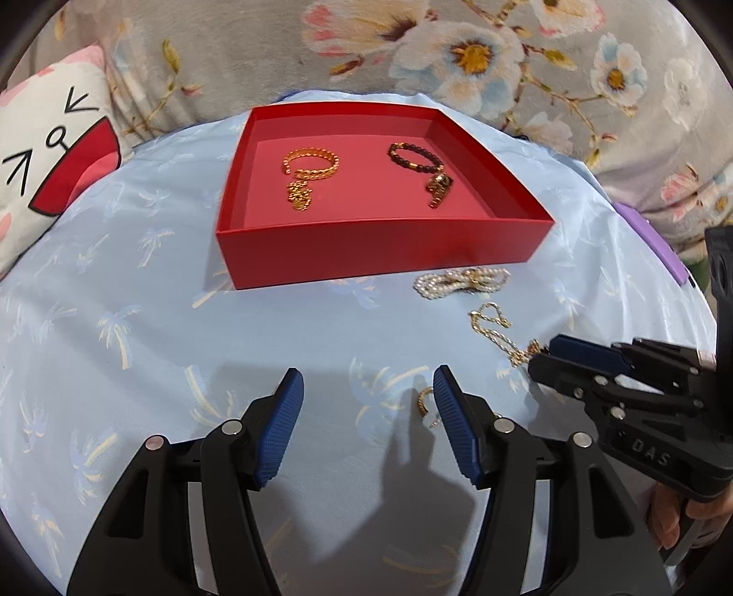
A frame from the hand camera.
(1) Along the viewing direction, how far away is the red tray at [380, 250]?
(a) 348 millimetres (b) 716 millimetres (c) 82 millimetres (d) 169 millimetres
Solution: d
(2) Checking: how far is the surface at [219, 217] from my camera right now?
(a) 136 millimetres (b) 93 millimetres
Solution: a
(3) Assess if the surface at [286, 478] is at a larger distance from the camera than the surface at [570, 204].
(a) Yes (b) No
Solution: b
